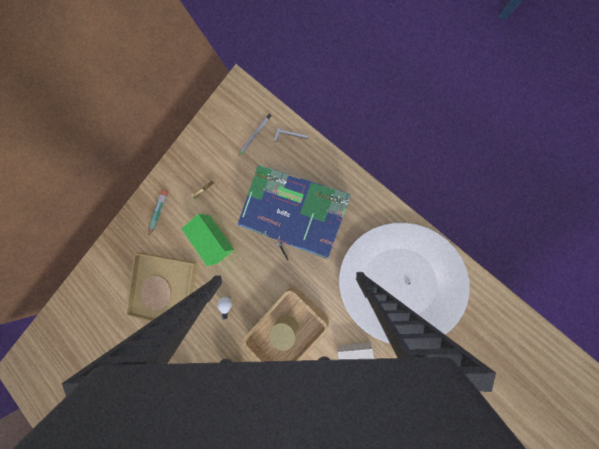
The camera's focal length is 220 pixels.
**What is the depth value of the plate at pixel (401, 263)?
A: 233 mm
B: 454 mm**
B

**Where along the depth axis is the spot at (477, 178), counting from the camera?
A: 1733 mm
B: 1119 mm**
B

**Please tell me the depth of the cylinder at pixel (284, 333) as seen from the camera.
A: 643 mm
B: 919 mm
C: 1314 mm
D: 450 mm**
D

**Let me know the depth of the box at pixel (294, 210).
A: 441 mm
B: 678 mm**
A

**Next, the distance between the spot at (94, 100) and the block at pixel (356, 351).
A: 148 mm
B: 794 mm
C: 453 mm
D: 259 mm**
B

**In this picture, how far from the camera is the block at pixel (356, 351)?
A: 443 mm
B: 231 mm
C: 120 mm**
A

